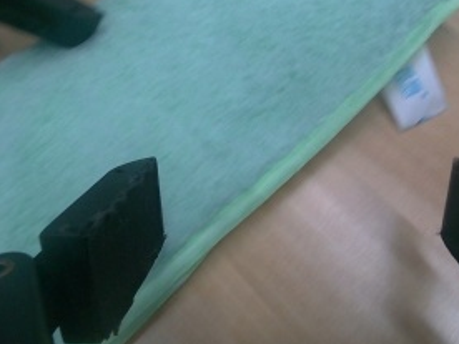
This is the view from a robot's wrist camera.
Input: Wider than 0.04m? I mean the white label. (Y/N)
Output: N
